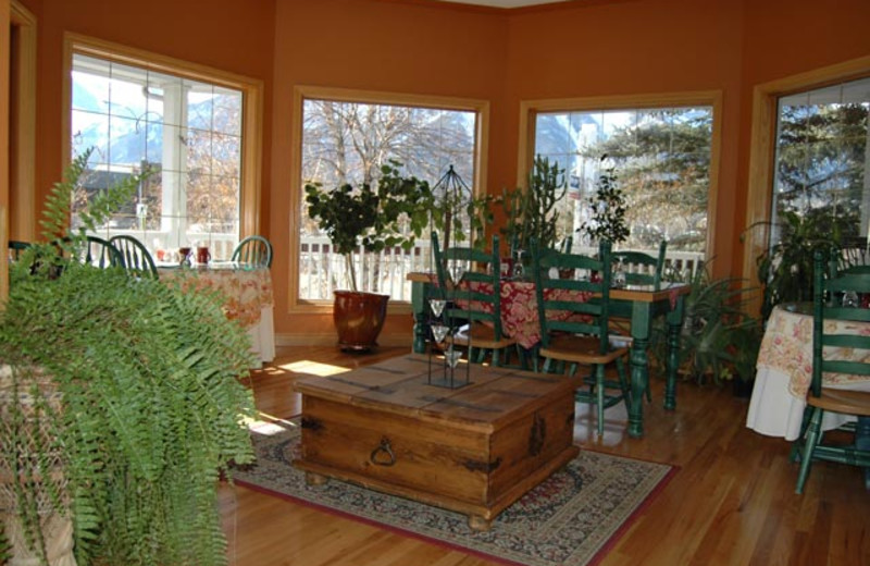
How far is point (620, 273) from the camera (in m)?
4.16
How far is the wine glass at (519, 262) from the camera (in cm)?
489.1
